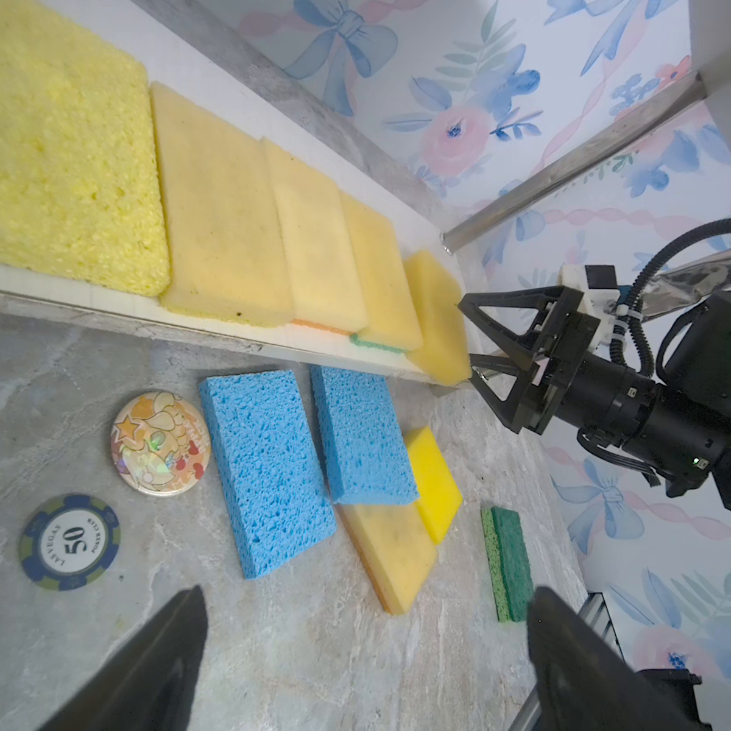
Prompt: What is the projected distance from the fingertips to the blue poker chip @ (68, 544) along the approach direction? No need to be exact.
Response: Roughly 79 millimetres.

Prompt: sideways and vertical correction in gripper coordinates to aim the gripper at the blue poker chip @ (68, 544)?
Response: Left: 138 millimetres, down: 65 millimetres.

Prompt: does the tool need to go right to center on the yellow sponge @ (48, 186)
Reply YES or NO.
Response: NO.

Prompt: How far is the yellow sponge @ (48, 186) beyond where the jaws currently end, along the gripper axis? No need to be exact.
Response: Roughly 115 millimetres.

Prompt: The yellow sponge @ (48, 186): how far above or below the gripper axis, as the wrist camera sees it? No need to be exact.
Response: Up: 78 millimetres.

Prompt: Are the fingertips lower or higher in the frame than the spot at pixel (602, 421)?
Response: Lower.

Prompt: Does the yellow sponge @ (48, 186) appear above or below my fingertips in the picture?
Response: Above.

